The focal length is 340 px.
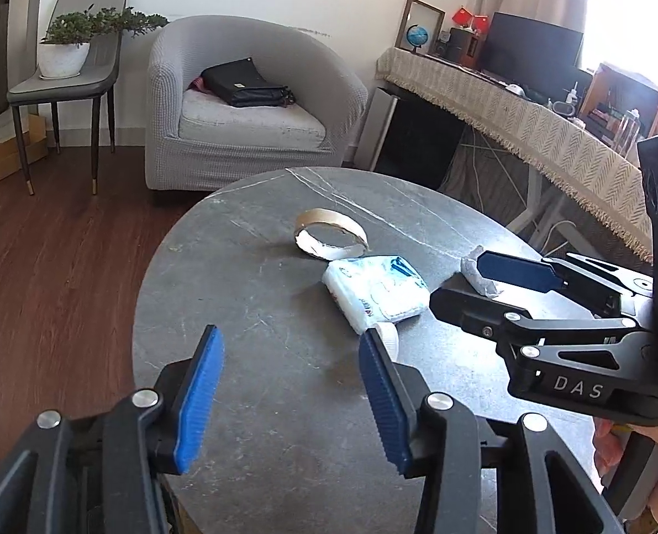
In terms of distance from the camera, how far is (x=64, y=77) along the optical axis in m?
0.809

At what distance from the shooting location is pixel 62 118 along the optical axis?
3.691 feet

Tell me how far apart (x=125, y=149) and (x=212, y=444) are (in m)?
1.640

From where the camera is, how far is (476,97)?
3.395ft

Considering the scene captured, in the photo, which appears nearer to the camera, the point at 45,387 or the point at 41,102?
the point at 45,387

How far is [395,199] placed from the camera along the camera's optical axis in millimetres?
403

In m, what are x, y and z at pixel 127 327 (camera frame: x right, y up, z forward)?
(-0.484, -0.156, 0.711)

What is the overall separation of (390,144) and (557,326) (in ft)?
5.157

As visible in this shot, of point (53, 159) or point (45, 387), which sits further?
point (53, 159)

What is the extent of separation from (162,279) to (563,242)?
1.284 m

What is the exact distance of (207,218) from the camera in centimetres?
27.3

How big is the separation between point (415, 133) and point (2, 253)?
70.40 inches

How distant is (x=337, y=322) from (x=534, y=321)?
0.437 feet

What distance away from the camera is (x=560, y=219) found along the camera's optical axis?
40.41 inches

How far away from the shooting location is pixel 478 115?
40.98 inches

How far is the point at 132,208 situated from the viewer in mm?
1040

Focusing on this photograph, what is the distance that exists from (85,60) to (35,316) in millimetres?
1051

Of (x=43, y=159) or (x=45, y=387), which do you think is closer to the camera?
(x=45, y=387)

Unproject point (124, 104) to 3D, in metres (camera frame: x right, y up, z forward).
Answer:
(-0.933, 0.752, 1.228)

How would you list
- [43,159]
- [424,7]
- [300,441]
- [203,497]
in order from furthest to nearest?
[424,7], [43,159], [300,441], [203,497]

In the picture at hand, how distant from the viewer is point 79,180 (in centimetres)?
107.1

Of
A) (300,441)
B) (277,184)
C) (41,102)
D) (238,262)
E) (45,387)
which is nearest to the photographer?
(300,441)

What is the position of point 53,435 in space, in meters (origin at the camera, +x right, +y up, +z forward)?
(-0.063, -0.042, 0.053)
